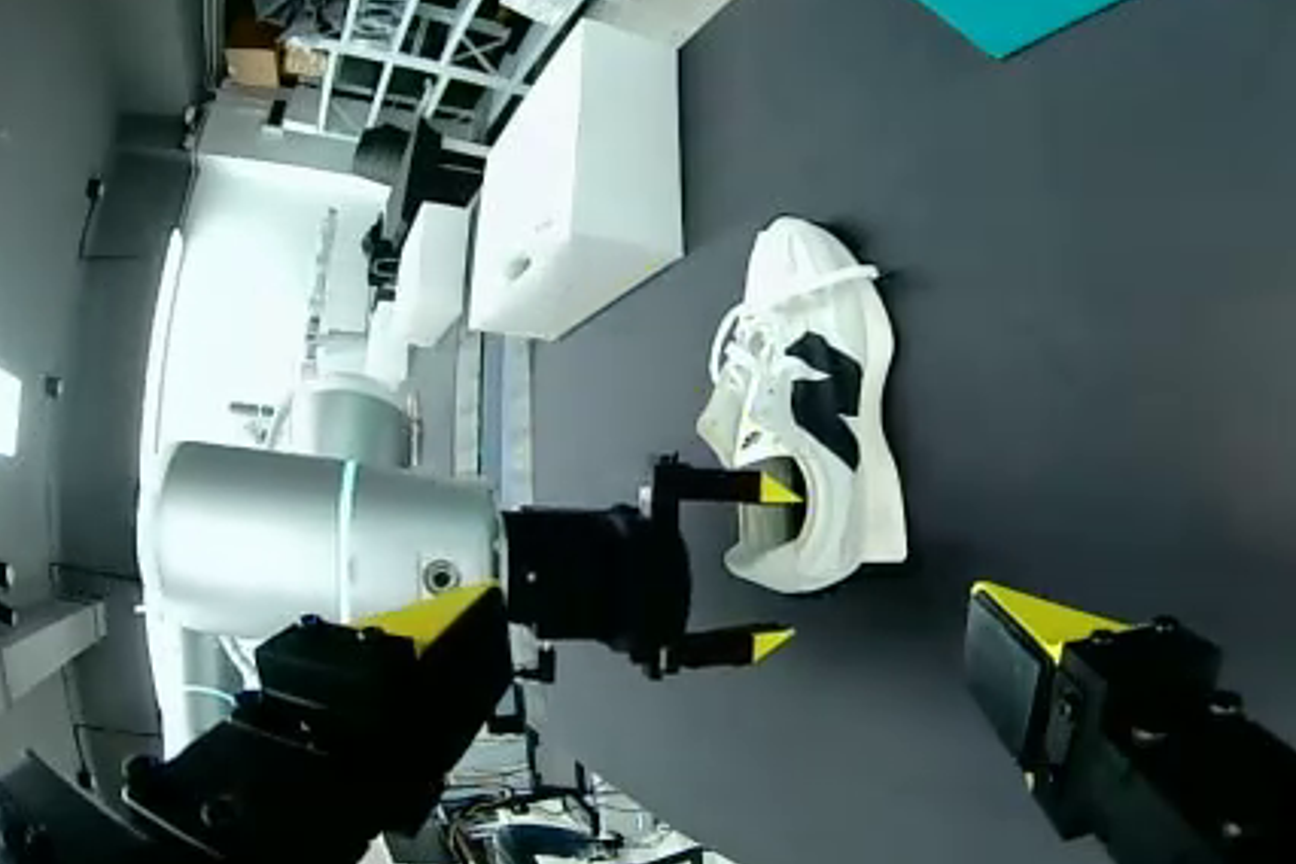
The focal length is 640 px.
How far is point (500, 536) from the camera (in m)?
0.293
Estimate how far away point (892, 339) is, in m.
0.463
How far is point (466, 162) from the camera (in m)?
3.939
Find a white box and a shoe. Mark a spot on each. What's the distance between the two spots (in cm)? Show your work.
White box: at (582, 174), depth ≈ 63.3 cm
Shoe: at (798, 360), depth ≈ 44.4 cm
Offset across the image ≈ 28.2 cm
Depth offset = 63.3 - 44.4 = 18.9 cm
Total distance = √(offset across the image² + depth offset²) = √(28.2² + 18.9²) = 33.9 cm
